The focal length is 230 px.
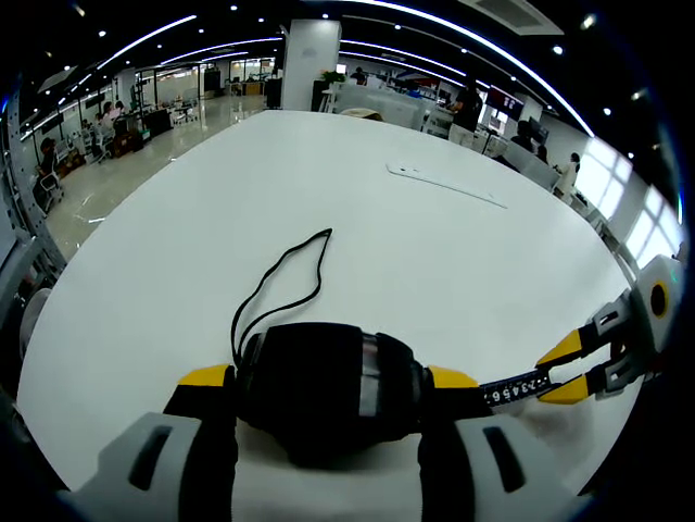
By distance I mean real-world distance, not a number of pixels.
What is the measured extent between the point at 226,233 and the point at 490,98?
12.555ft

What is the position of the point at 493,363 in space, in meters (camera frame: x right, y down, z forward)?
(0.138, 0.087, 0.155)

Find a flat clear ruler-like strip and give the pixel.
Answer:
(445, 184)

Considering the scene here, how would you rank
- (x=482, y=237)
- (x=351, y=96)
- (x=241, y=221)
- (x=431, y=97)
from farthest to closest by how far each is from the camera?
(x=431, y=97) > (x=351, y=96) > (x=482, y=237) > (x=241, y=221)

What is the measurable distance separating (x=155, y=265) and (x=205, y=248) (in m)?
0.058

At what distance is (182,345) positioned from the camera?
0.133 m

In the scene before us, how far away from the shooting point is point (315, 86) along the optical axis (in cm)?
345.3

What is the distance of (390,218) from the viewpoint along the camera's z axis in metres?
0.279

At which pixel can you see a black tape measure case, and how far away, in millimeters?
(319, 386), 70 millimeters

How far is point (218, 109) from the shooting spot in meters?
3.833

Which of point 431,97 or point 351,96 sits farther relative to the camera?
point 431,97

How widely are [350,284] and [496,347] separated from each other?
0.504 ft

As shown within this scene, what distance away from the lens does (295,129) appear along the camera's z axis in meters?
0.537

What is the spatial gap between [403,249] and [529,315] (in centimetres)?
18.0

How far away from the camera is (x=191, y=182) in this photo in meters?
0.290

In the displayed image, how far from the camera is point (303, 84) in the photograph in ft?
11.927

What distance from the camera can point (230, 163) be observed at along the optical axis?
343 mm

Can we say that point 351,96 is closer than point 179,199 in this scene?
No

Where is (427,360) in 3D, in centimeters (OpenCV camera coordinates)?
(6.8, 7.3, 15.6)
